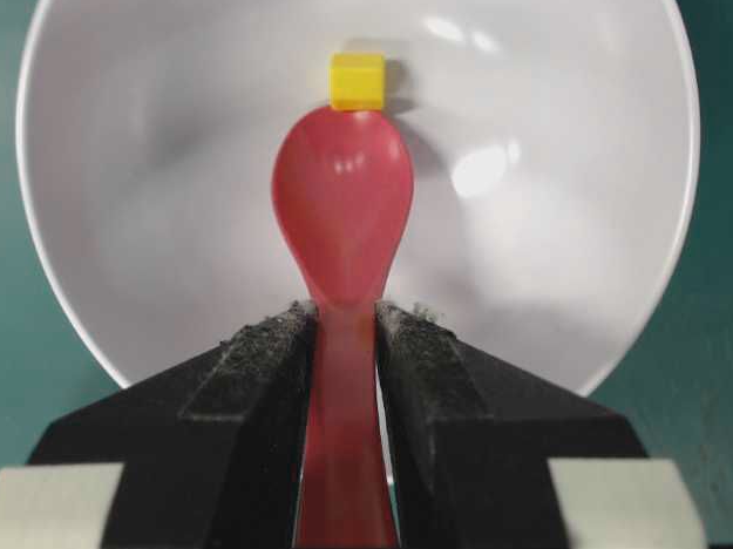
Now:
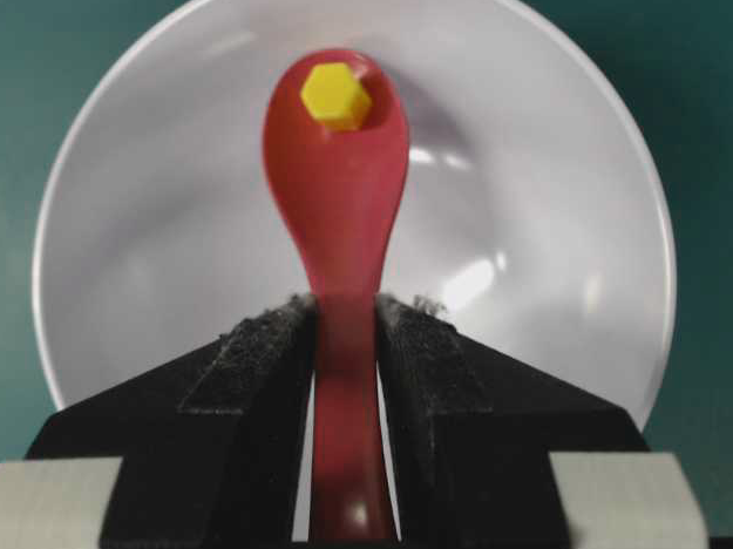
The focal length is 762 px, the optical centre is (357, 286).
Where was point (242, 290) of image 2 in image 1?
[231, 132]
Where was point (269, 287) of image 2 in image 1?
[260, 132]
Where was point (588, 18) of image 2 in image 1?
out of view
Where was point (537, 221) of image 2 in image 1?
[556, 92]
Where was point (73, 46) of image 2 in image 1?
out of view
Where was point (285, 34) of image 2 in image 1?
out of view
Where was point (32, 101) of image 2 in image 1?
out of view
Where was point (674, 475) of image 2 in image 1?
on the gripper
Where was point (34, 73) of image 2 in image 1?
out of view
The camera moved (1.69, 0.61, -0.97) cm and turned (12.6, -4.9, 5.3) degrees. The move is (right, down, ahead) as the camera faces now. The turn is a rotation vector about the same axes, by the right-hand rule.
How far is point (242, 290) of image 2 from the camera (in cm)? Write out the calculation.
Match in image 1: (231, 132)
Lens distortion: small
Corrected for the turn = (231, 132) rotated by (-12.6, 4.9, -5.3) degrees = (293, 311)
Shift in x = 293 − 242 = 51 px
Pixels from centre = 293 − 357 = -64 px
Depth = (focal length × move right − pixels from centre × move ahead) / shift = (762 × 1.69 − (-64) × (-0.97)) / 51 = (1287.78 − 62.08) / 51 = 1225.7 / 51 = 24.0 cm
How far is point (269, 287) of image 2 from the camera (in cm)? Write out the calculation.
Match in image 1: (260, 132)
Lens distortion: small
Corrected for the turn = (260, 132) rotated by (-12.6, 4.9, -5.3) degrees = (321, 308)
Shift in x = 321 − 269 = 52 px
Pixels from centre = 321 − 357 = -36 px
Depth = (focal length × move right − pixels from centre × move ahead) / shift = (762 × 1.69 − (-36) × (-0.97)) / 52 = (1287.78 − 34.92) / 52 = 1252.86 / 52 = 24.1 cm
